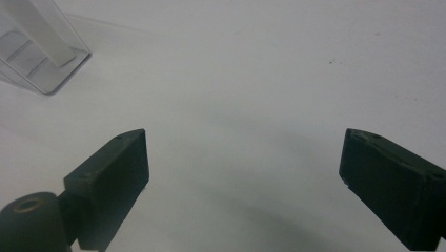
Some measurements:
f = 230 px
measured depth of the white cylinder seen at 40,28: 0.19 meters.
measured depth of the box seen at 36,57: 0.23 meters.
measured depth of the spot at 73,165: 0.16 meters.
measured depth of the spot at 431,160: 0.14 meters.
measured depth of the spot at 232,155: 0.15 meters.
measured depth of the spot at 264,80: 0.18 meters.
